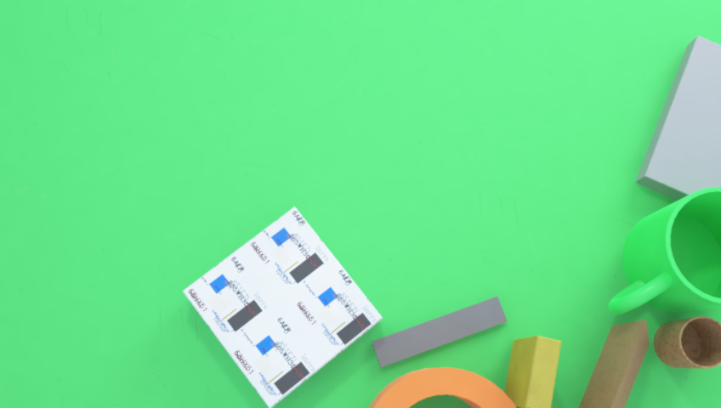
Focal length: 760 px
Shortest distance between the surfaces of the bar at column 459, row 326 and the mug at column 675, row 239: 7.0 centimetres
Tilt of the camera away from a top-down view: 13 deg
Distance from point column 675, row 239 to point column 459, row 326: 17.6 centimetres
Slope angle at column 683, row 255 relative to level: 0 deg
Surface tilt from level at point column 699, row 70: 0 deg
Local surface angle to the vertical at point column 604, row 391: 0 deg
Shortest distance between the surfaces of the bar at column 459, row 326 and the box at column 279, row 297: 0.8 centimetres
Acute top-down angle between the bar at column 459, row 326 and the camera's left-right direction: 20 deg
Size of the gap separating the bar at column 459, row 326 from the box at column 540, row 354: 1.4 centimetres
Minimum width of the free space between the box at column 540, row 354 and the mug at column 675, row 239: 4.8 centimetres
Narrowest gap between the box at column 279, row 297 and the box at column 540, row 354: 9.7 centimetres
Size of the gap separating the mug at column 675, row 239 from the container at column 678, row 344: 0.5 centimetres
